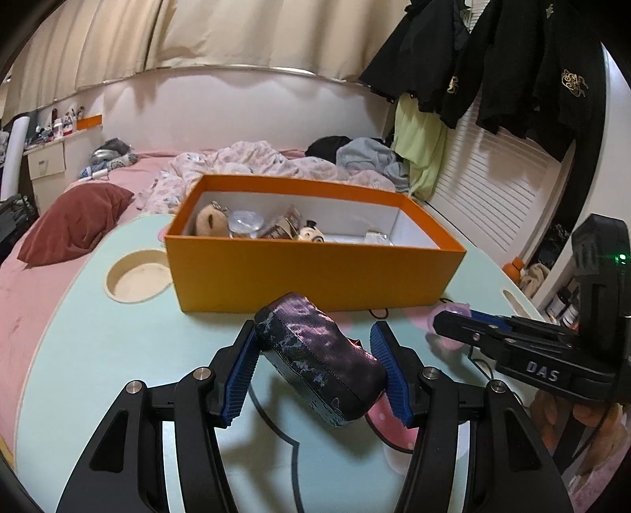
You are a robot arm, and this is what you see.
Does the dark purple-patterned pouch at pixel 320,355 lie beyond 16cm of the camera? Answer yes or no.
no
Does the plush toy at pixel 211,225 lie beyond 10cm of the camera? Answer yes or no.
yes
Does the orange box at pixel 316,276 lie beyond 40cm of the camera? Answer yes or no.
no
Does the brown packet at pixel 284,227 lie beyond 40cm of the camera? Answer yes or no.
no
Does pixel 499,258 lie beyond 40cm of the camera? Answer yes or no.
yes
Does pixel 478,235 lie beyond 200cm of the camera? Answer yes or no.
no
